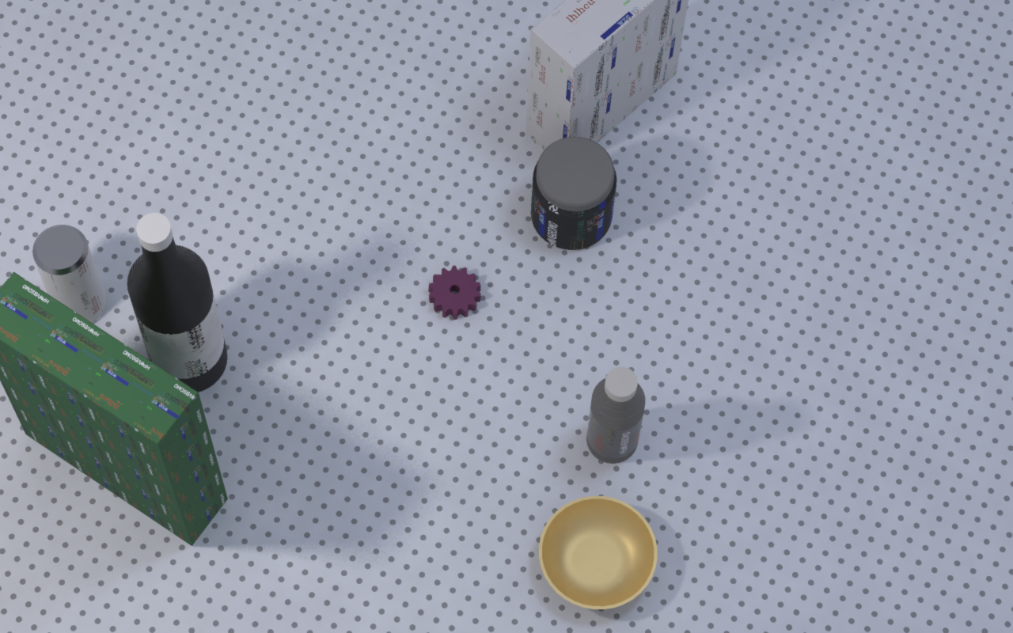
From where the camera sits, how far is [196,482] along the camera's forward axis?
2222 mm

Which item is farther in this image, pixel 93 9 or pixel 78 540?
pixel 93 9

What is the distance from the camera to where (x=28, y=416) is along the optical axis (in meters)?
2.29

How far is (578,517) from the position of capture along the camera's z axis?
2327mm

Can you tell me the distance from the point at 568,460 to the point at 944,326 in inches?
16.03

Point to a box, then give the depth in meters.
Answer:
(108,411), 2.075 meters

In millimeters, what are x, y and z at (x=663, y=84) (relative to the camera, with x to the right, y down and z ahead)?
(165, -244, 2529)

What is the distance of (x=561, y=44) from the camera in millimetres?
2303

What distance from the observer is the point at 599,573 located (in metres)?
2.31

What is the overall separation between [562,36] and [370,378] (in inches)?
15.33

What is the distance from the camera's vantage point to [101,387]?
82.02 inches

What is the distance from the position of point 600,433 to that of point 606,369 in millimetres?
118

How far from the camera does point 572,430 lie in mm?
2376

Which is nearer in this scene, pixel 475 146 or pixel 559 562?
pixel 559 562

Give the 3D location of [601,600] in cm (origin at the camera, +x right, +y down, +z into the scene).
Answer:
(9.0, 27.1, 229.4)

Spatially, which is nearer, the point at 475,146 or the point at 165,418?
the point at 165,418

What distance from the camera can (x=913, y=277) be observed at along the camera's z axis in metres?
2.45

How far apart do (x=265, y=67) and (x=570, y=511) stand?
1.929ft
